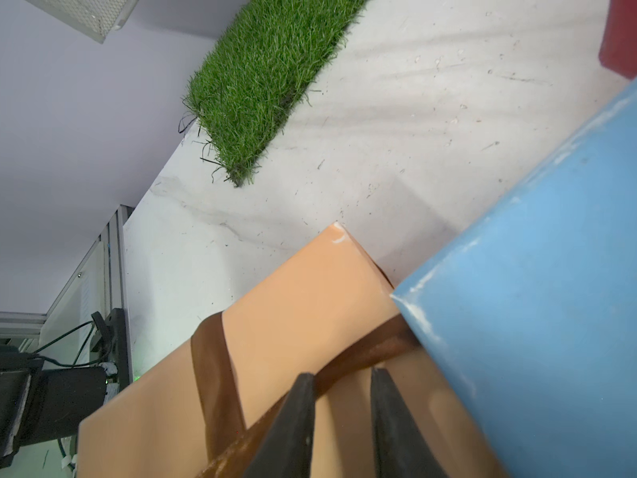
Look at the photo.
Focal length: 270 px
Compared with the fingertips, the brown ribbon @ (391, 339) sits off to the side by 2 cm right.
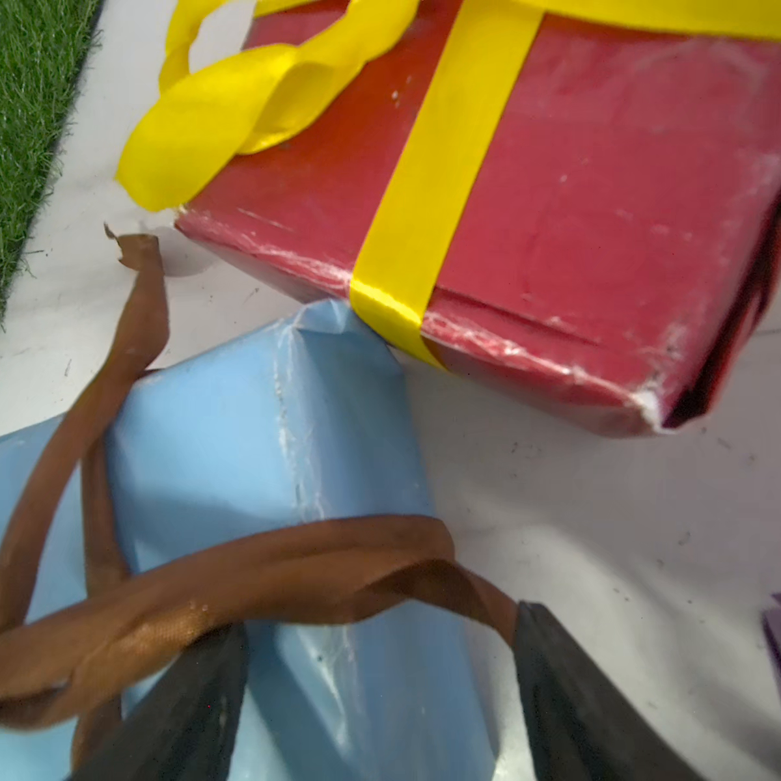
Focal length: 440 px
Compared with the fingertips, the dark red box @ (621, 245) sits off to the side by 4 cm right.
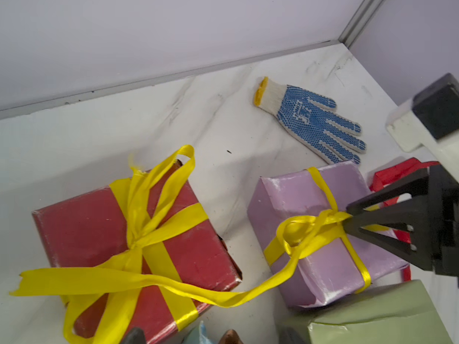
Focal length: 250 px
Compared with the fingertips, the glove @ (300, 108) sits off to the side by 15 cm right.
